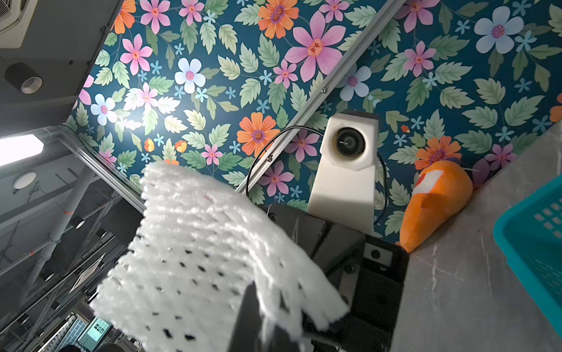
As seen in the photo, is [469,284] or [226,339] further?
[469,284]

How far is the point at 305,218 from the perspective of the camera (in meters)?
0.202

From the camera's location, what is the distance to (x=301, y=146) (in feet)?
2.357

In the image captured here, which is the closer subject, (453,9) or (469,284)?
(469,284)

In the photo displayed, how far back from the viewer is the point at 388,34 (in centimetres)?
60.2

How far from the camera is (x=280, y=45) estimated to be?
626mm

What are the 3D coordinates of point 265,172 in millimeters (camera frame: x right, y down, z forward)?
(-44, -12, 751)

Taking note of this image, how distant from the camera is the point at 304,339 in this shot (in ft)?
0.529

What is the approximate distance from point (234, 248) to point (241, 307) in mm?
27

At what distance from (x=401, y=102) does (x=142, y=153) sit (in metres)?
0.716

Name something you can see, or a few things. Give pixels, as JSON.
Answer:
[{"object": "raised net", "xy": [200, 264]}]

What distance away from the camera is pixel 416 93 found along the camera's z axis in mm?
644

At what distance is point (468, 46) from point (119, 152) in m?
0.937

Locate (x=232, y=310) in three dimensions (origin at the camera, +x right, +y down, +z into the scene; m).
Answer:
(-0.018, 0.045, 0.102)

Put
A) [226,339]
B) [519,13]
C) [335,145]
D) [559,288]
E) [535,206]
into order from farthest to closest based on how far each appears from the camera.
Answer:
[519,13] > [535,206] > [559,288] > [335,145] > [226,339]

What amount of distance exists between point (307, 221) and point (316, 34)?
1.766ft

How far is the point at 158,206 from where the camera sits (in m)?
0.118

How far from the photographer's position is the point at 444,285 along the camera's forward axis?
1.846 feet
